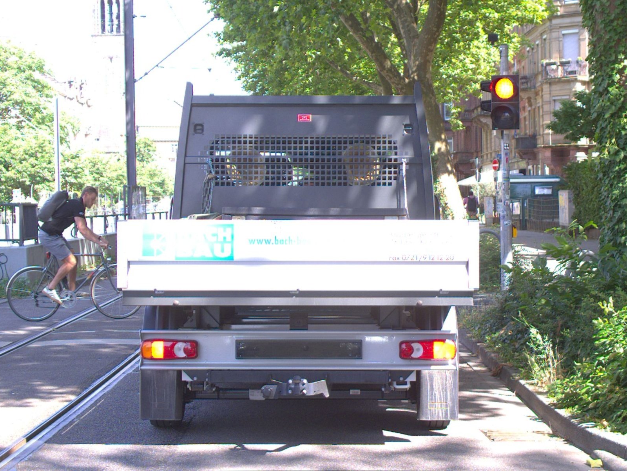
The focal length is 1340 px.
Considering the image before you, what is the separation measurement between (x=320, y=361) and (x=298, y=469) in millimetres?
772

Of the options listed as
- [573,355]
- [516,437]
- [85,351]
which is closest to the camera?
[516,437]

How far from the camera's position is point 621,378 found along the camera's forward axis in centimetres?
869

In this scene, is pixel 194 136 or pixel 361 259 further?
pixel 194 136

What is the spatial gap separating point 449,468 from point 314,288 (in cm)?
130

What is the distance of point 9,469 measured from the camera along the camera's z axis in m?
7.86

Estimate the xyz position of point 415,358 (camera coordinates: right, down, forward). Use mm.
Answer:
(620, 740, 8120)

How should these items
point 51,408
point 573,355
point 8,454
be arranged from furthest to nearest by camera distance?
point 573,355 > point 51,408 > point 8,454

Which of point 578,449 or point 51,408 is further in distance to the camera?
point 51,408

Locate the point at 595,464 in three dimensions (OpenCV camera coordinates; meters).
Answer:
(1.66, 1.33, 7.89)

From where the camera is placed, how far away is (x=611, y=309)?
1074cm

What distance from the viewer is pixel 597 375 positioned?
8.89m

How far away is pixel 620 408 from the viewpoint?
27.8ft

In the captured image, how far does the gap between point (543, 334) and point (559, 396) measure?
0.54m

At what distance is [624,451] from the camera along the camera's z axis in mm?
7729

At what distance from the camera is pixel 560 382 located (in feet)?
33.3

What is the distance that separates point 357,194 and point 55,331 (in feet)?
22.8

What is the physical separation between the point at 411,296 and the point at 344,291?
0.38m

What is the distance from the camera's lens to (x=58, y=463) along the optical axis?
7.86m

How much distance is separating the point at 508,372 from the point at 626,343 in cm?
254

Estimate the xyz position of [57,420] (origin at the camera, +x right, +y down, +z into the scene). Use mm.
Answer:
(-1793, 1281, 9413)

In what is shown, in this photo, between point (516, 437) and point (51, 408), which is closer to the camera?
point (516, 437)

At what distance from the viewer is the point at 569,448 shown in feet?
27.4
